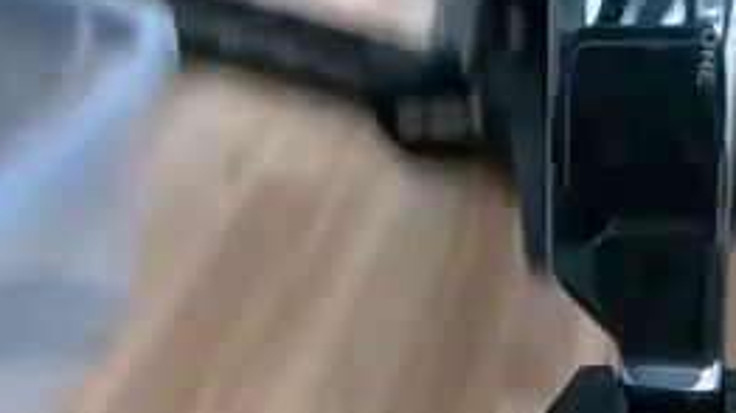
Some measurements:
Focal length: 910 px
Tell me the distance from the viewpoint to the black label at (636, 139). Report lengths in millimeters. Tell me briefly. Estimated at 95 millimetres.
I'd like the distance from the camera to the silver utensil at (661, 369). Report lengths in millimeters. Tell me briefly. Roughly 94 millimetres from the viewpoint.
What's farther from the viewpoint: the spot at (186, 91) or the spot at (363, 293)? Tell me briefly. The more distant is the spot at (186, 91).
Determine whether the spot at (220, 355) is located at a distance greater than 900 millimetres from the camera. No
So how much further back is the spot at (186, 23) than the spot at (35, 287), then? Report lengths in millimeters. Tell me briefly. Looks like 190 millimetres.
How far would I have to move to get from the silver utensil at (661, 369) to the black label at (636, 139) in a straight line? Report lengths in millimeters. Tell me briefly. I get 25 millimetres.
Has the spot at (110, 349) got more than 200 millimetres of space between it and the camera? Yes
